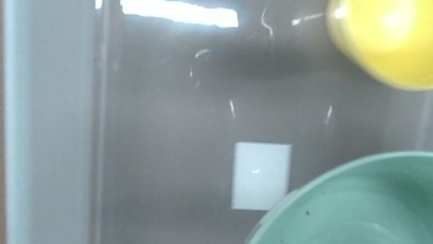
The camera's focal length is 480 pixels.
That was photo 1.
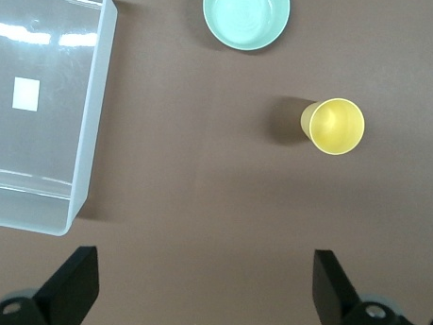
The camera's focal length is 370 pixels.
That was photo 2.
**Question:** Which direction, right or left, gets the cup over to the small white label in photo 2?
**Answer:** left

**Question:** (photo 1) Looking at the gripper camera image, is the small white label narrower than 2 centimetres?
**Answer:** nope

